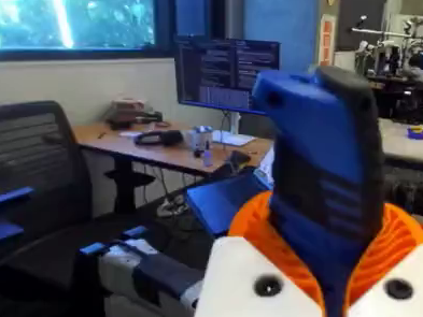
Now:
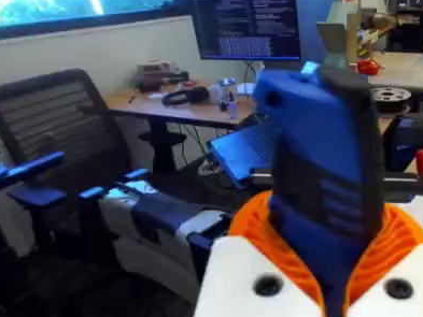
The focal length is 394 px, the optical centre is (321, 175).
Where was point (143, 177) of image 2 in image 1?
[142, 236]
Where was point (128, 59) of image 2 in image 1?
[101, 95]
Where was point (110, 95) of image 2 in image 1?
[79, 128]
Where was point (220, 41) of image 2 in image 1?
[200, 89]
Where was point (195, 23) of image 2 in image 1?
[177, 68]
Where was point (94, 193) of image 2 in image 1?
[94, 250]
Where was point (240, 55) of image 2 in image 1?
[219, 104]
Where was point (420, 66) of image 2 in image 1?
[386, 132]
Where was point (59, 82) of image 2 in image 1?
[30, 112]
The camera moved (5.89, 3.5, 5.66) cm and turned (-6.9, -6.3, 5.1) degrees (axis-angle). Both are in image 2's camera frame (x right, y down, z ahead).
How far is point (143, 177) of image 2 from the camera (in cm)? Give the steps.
Match in image 1: (142, 236)
Lens distortion: small
Without the rotation = (142, 236) rotated by (6.9, 6.3, -5.1) degrees = (198, 199)
Parallax in x = 198 − 143 = 55 px
Pixels from centre = 198 − 321 = -123 px
Depth = (focal length × move right − pixels from centre × move ahead) ÷ parallax = (394 × 5.89 − (-123) × 5.66) ÷ 55 = (2320.66 − (-696.18)) ÷ 55 = 3016.84 ÷ 55 = 54.9 cm
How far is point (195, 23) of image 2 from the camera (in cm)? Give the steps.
Match in image 1: (177, 68)
Lens distortion: small
Without the rotation = (177, 68) rotated by (6.9, 6.3, -5.1) degrees = (209, 32)
Parallax in x = 209 − 195 = 14 px
Pixels from centre = 209 − 321 = -112 px
Depth = (focal length × move right − pixels from centre × move ahead) ÷ parallax = (394 × 5.89 − (-112) × 5.66) ÷ 14 = (2320.66 − (-633.92)) ÷ 14 = 2954.58 ÷ 14 = 211.0 cm
